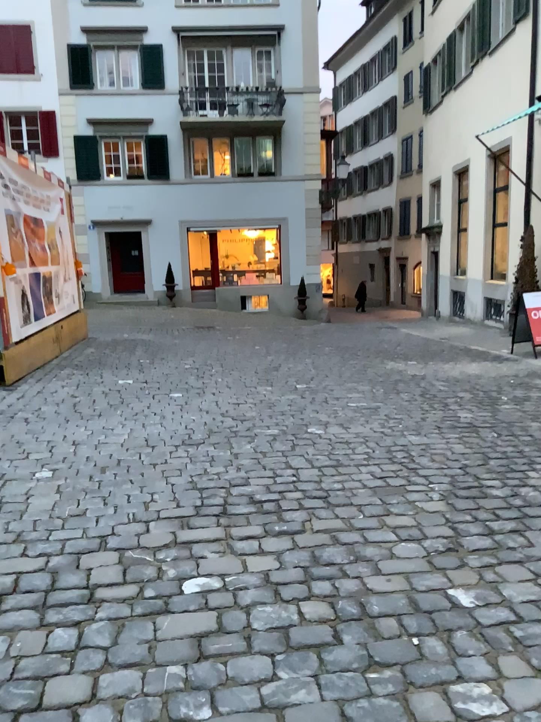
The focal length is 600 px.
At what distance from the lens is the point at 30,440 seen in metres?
4.27

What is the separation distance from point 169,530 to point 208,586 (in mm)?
551

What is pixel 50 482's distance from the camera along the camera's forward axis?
3.43 metres

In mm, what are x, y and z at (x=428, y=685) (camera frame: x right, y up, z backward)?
(482, -1007, -1810)

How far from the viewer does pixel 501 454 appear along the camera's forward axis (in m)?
3.95

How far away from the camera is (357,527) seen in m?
2.87

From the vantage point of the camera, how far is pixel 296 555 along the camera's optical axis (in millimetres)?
2582

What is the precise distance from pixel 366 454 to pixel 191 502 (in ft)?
4.42

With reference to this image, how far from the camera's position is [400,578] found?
7.87 ft

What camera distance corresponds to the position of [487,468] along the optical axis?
3.69 meters

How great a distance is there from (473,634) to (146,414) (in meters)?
3.35

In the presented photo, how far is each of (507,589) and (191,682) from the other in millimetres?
1268

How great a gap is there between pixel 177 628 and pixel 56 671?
1.33 ft

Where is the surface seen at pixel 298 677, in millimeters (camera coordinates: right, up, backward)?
(91, -1003, -1850)

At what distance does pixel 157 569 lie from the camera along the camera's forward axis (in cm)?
246

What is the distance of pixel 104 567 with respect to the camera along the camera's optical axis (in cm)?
248

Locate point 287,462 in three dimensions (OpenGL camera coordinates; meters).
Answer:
(0.12, -0.69, -3.79)

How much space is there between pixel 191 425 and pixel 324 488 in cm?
151
